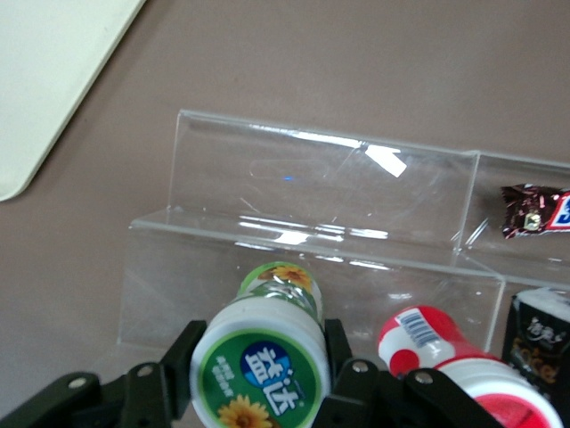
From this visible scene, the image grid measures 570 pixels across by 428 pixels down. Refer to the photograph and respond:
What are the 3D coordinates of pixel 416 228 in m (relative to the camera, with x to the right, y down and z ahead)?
(0.106, 0.012, 0.285)

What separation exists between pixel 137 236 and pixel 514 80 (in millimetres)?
336

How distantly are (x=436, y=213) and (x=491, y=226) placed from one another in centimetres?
4.6

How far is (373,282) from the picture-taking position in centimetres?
28.5

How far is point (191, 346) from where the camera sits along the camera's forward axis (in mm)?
125

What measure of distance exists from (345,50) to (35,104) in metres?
0.260

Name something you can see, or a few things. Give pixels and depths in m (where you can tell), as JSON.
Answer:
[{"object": "red-lidded bottle", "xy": [445, 366]}, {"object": "green gum", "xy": [260, 366], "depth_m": 0.118}, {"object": "clear acrylic stand", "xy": [321, 223]}]

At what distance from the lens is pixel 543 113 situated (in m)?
0.274

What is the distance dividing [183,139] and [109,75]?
0.081 m

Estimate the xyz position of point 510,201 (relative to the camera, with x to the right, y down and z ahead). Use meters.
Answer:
(0.160, -0.009, 0.246)

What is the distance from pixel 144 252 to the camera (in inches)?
11.52

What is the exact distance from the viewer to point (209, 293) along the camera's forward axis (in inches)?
11.53

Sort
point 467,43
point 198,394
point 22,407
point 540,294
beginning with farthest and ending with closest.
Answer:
point 467,43 → point 540,294 → point 198,394 → point 22,407

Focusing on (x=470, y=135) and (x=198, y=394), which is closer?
(x=198, y=394)

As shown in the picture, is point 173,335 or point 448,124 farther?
point 173,335

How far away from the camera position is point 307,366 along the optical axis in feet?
0.382

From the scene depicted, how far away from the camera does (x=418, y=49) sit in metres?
0.273

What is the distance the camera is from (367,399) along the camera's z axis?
0.288 ft
